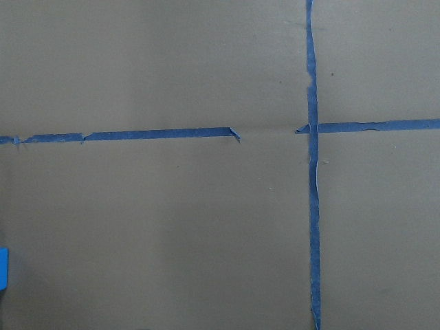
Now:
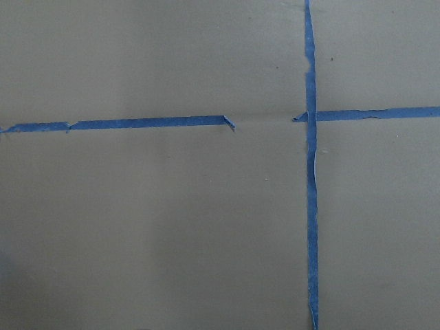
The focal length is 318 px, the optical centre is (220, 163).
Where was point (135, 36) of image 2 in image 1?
[147, 53]
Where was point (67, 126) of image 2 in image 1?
[82, 137]
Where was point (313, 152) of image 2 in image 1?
[315, 163]
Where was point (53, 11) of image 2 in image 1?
[69, 29]
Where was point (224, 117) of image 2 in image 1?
[230, 129]
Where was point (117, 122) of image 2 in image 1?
[129, 134]
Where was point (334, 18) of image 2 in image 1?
[334, 36]
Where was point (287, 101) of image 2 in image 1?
[290, 114]
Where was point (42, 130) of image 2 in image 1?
[58, 141]
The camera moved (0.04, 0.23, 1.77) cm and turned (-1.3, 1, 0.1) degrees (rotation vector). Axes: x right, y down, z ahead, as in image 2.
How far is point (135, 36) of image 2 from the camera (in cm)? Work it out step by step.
Same point in image 1: (147, 53)
Lens distortion: small
Without the rotation = (147, 53) rotated by (1.3, -1, -0.1) degrees = (140, 45)
Parallax in y = 45 - 36 = 9 px, too small to triangulate
Estimated depth ≈ 35.3 cm
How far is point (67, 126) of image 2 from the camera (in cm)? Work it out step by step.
Same point in image 1: (82, 137)
Lens distortion: small
Without the rotation = (82, 137) rotated by (1.3, -1, -0.1) degrees = (75, 130)
Parallax in x = 75 - 67 = 8 px, too small to triangulate
Estimated depth ≈ 36.4 cm
